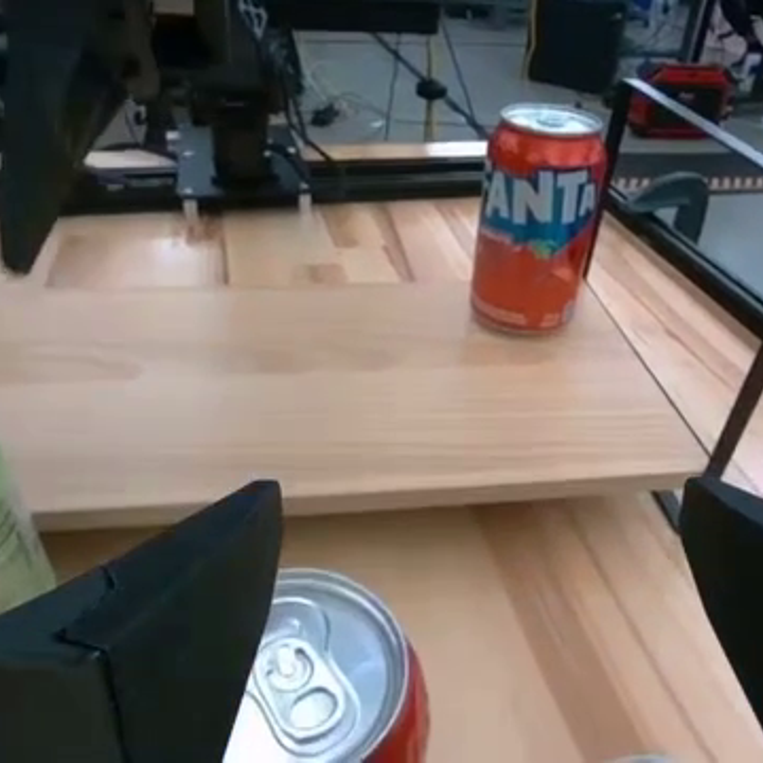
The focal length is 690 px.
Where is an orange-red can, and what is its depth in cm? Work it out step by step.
Location: (545, 149)
Edges: (480, 211), (595, 226)
Apparent size = sqrt((595 - 480)^2 + (226 - 211)^2) = 116 px
Physical size ≈ 6.5 cm
Depth = focal length * physical size / apparent size = 690 * 6.5 / 116 = 38.7 cm
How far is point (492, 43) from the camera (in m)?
4.717
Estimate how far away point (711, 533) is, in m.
0.097
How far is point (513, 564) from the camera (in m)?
0.334
